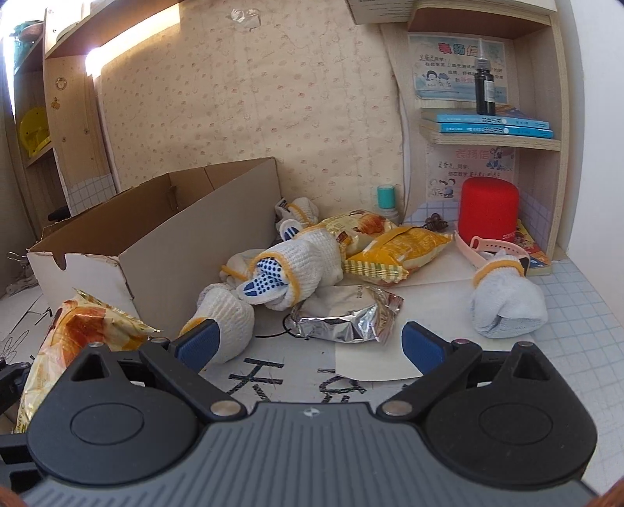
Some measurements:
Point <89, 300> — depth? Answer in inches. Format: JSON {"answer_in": 5.2}
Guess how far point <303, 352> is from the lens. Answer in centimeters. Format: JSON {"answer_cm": 23.5}
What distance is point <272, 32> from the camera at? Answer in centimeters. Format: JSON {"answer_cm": 33.5}
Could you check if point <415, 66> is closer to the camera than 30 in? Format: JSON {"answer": true}
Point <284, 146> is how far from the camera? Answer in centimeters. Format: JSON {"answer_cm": 42.5}
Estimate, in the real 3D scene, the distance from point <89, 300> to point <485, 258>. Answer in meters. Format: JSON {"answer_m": 0.354}
